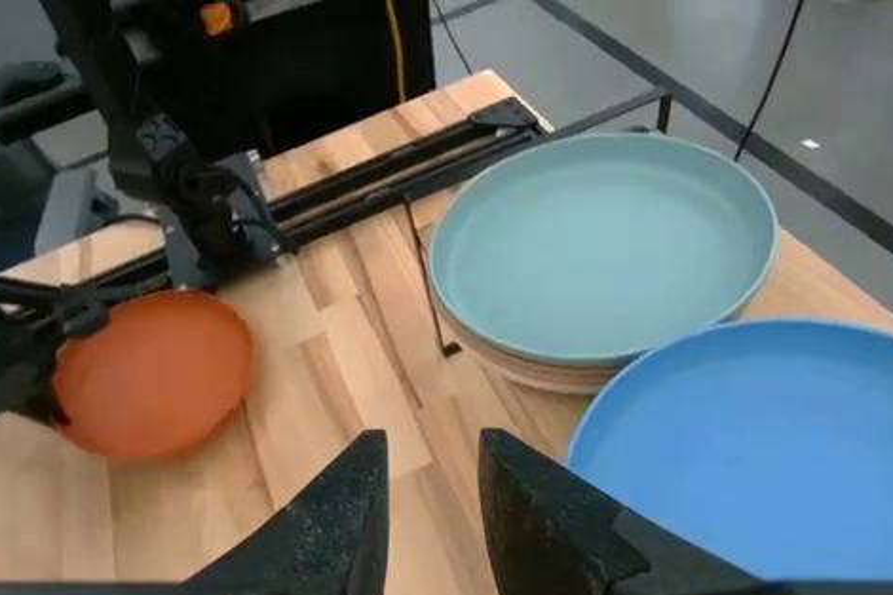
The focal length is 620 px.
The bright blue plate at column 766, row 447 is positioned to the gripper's right.
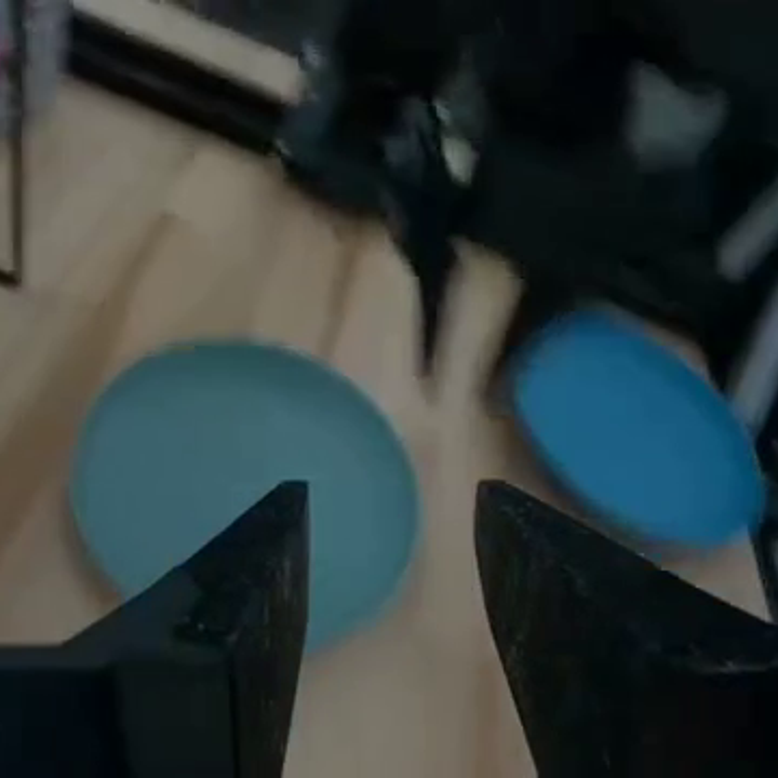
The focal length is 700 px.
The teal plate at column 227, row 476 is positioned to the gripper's left.
